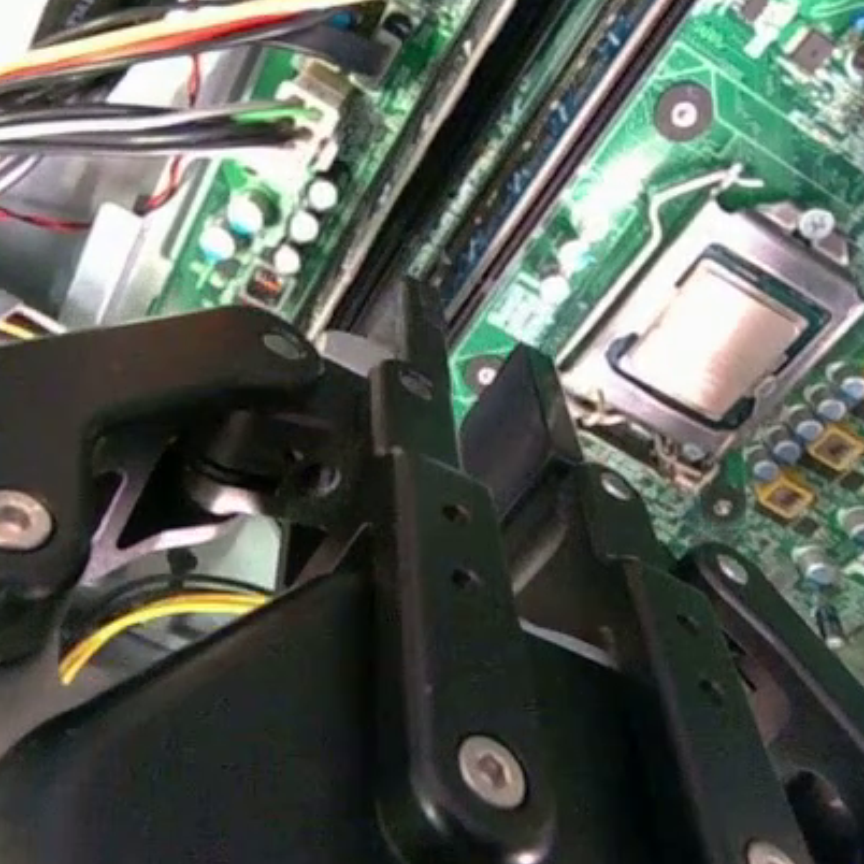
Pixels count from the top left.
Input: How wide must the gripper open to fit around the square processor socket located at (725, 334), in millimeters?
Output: Just about 32 millimeters.
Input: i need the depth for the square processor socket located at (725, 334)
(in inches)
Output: Approximately 7.7 inches.
